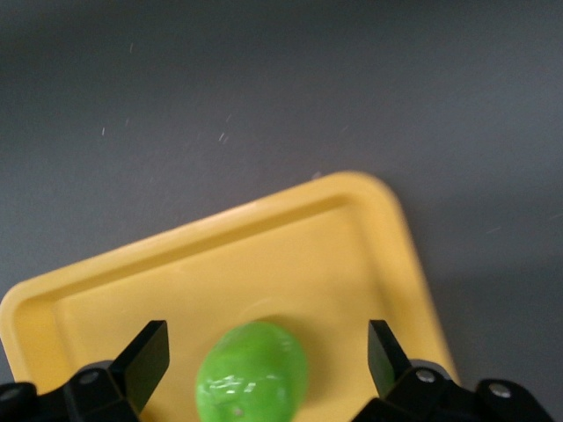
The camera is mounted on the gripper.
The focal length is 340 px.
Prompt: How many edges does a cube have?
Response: Twelve edges

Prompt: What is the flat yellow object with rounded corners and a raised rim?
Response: It is a yellow tray.

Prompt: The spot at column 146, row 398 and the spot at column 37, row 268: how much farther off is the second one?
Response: by 6.7 inches

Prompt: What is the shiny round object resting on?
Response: A yellow tray

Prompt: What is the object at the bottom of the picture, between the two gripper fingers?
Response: A shiny green round object

